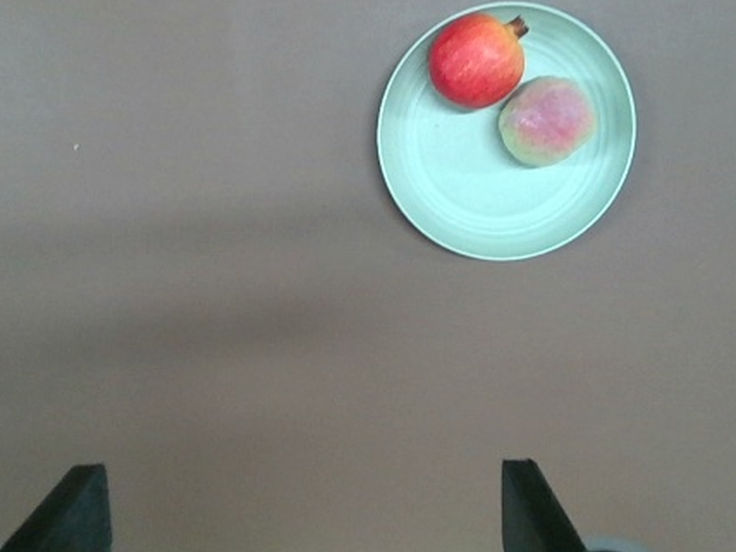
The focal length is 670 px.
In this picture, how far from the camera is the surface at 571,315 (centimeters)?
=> Approximately 64.1 centimeters.
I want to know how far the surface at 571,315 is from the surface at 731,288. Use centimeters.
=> 14.9 centimeters
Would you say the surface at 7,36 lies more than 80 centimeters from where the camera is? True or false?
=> false
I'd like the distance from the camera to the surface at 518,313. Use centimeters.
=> 64.2 centimeters, roughly.
